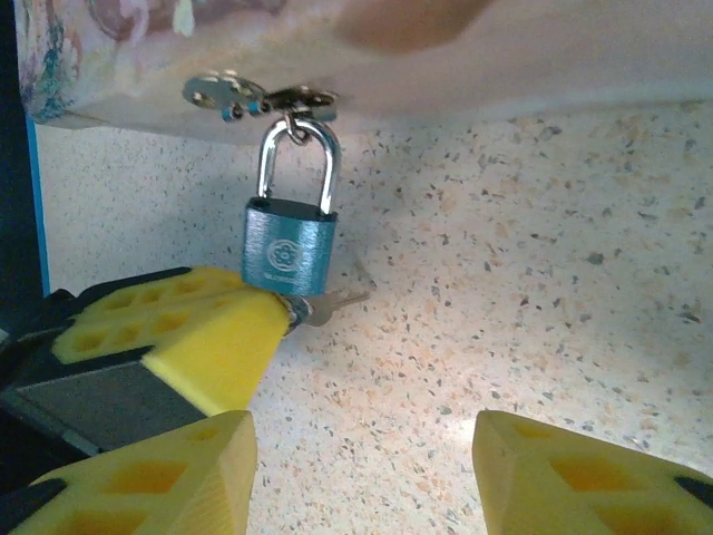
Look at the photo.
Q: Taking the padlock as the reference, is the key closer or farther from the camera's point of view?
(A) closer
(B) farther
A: B
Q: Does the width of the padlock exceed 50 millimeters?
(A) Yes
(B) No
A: B
